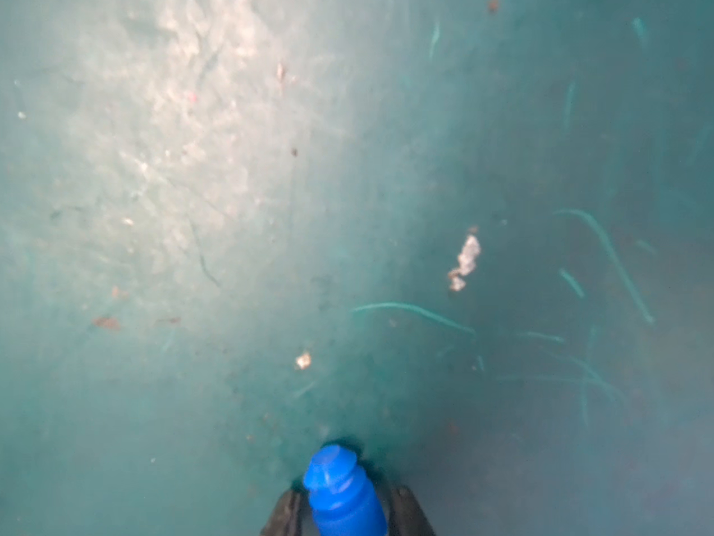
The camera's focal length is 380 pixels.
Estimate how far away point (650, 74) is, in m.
0.08
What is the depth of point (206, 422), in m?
0.09
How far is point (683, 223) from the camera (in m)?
0.09
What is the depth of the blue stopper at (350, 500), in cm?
8.6
